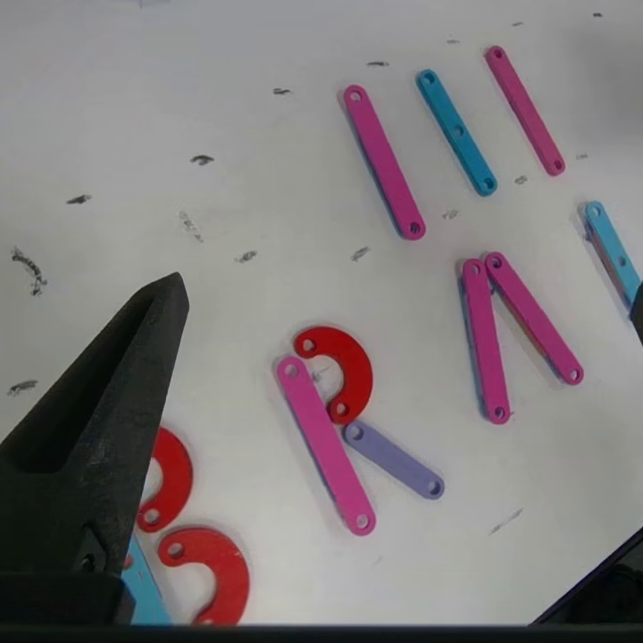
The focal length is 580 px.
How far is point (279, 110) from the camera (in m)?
0.44
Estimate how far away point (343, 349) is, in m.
0.41
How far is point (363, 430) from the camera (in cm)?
40.6
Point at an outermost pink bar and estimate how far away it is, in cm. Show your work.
Location: (293, 376)
Opposite edges: (284, 358), (366, 533)
Apparent size = sqrt((366 - 284)**2 + (533 - 358)**2) = 193 px
Real size ~ 13.3 cm
Depth = focal length * real size / apparent size = 580 * 13.3 / 193 = 40.0 cm
